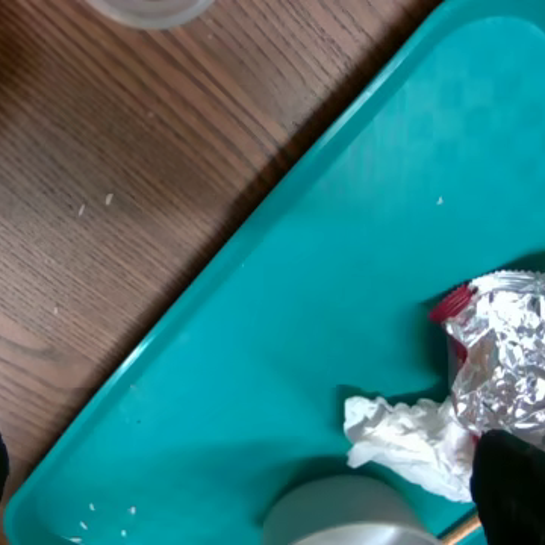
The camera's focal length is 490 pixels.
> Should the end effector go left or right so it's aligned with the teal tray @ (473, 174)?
right
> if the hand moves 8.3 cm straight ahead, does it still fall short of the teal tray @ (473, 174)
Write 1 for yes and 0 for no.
1
